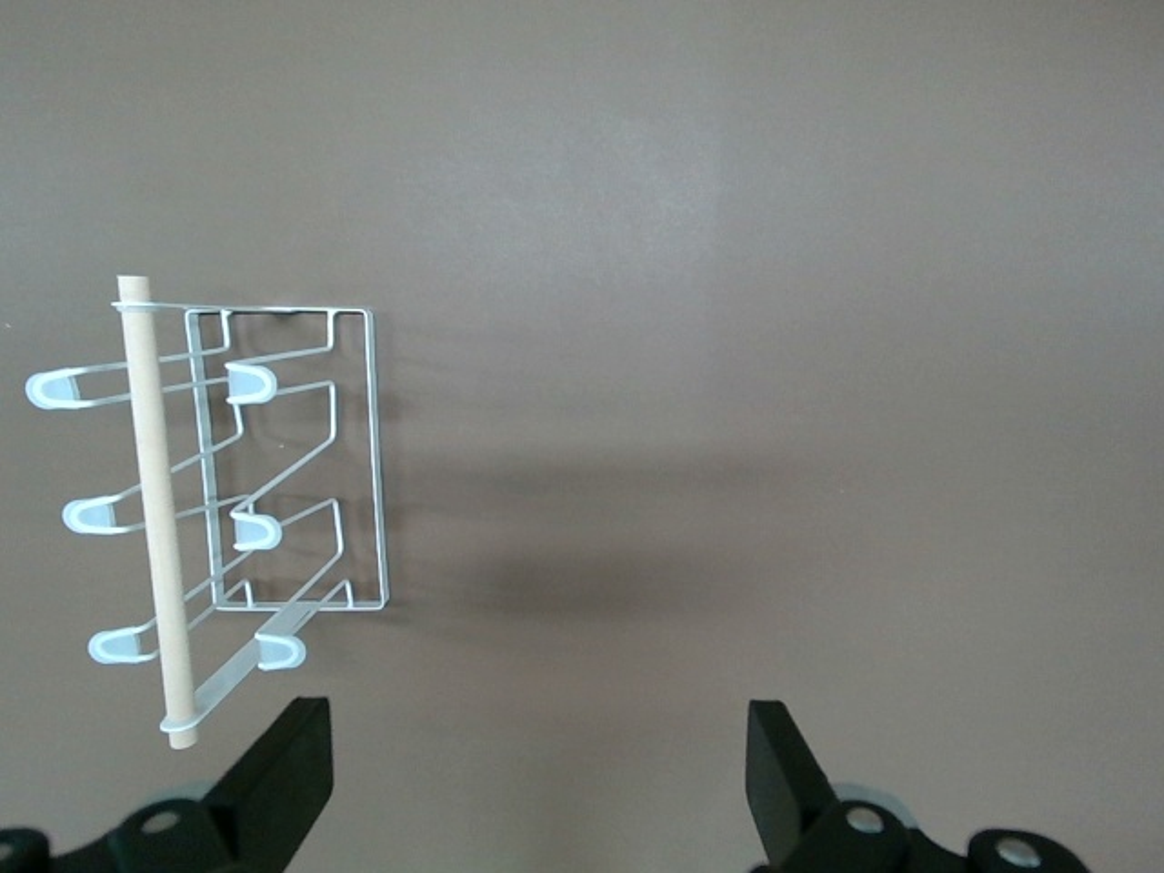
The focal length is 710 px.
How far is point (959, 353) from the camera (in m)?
0.504
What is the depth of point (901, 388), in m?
0.509
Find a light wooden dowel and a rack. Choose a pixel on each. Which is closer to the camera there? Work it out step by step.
Light wooden dowel: pixel (148, 404), depth ≈ 34.2 cm
Rack: pixel (324, 426), depth ≈ 51.7 cm
Comparison: 34.2 < 51.7
Closer to the camera: light wooden dowel
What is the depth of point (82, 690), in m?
0.558
